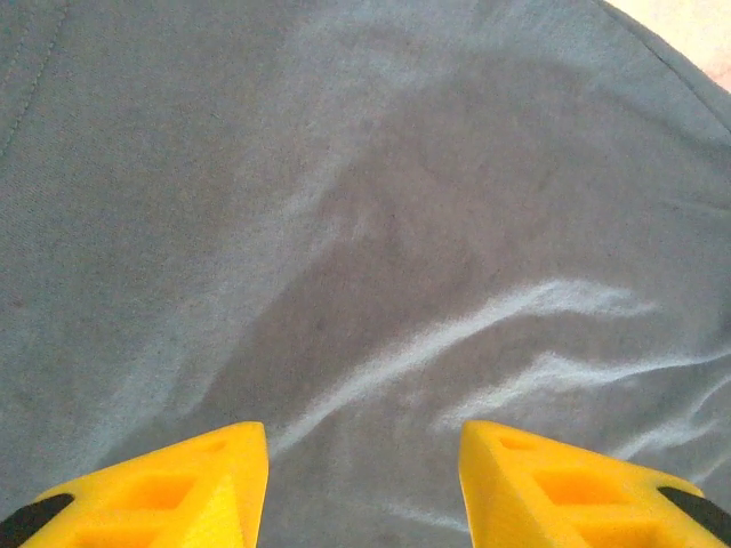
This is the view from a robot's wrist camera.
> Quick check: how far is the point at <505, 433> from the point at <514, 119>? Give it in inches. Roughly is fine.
5
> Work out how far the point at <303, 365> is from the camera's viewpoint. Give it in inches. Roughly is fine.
6
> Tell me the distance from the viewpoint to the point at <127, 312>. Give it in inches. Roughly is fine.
5
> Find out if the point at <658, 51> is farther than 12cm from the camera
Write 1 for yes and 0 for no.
1
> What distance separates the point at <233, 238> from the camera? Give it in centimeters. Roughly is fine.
14
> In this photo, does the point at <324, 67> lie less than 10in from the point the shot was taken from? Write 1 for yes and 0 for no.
1
